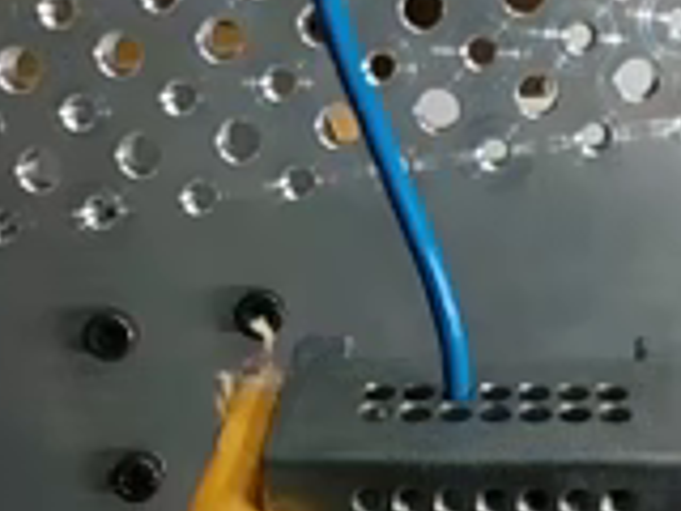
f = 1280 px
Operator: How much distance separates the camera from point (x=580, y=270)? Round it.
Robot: The camera is 0.25 meters from point (x=580, y=270).
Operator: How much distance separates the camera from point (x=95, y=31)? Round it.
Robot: The camera is 0.26 meters from point (x=95, y=31).
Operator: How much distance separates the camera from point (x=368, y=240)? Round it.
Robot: The camera is 0.26 meters from point (x=368, y=240).
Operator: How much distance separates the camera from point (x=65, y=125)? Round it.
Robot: The camera is 0.26 meters from point (x=65, y=125).
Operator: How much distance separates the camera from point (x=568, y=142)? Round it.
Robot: The camera is 0.25 meters from point (x=568, y=142).
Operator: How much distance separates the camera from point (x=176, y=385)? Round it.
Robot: The camera is 0.27 meters from point (x=176, y=385).
